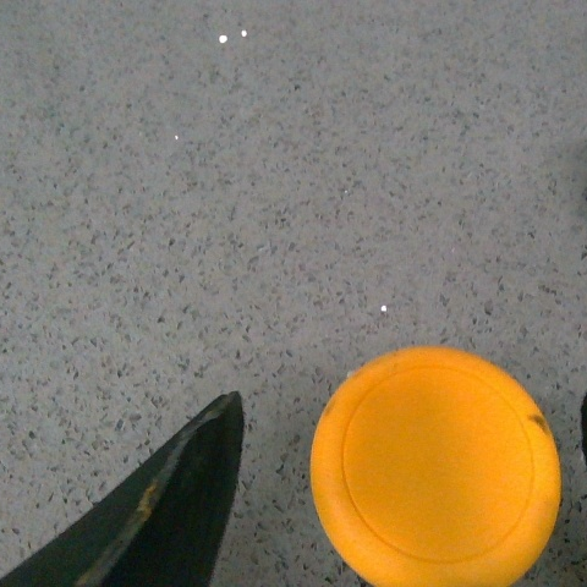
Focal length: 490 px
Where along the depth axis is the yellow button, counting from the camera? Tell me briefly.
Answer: It's roughly 7.4 cm from the lens.
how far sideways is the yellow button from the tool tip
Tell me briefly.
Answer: That's 0.3 cm to the right.
